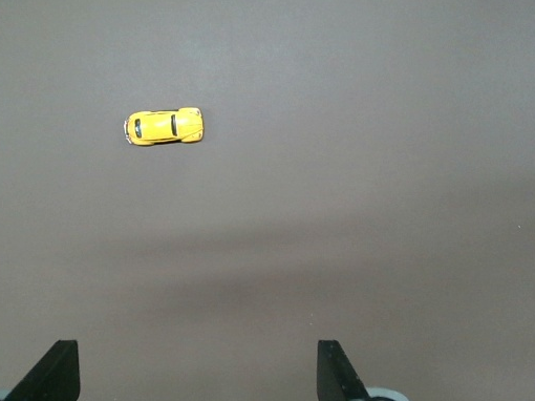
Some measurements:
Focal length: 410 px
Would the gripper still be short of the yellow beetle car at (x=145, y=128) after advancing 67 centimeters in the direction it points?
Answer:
No.
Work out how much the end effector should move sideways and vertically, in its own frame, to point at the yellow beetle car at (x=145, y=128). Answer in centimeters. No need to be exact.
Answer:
10 centimeters to the left, then 12 centimeters up.
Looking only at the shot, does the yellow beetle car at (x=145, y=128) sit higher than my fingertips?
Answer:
Yes.
